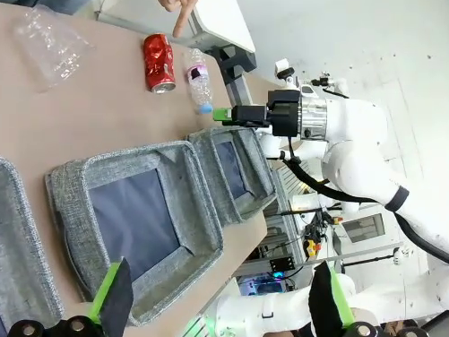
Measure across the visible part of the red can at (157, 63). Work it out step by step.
Actual span ≈ 5.6 cm
Endpoints: (145, 64), (172, 62)
Span in pixels = sqrt((172 - 145)^2 + (64 - 62)^2) = 27 px
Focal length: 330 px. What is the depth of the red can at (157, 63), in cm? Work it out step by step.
Distance from the camera = focal length * actual span / span in pixels = 330 * 5.6 / 27 = 68.4 cm
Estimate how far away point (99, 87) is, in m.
0.516
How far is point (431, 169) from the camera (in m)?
2.976
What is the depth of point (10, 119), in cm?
36.0
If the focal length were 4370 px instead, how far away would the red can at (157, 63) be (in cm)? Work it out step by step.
Distance from the camera = focal length * actual span / span in pixels = 4370 * 5.6 / 27 = 906.4 cm
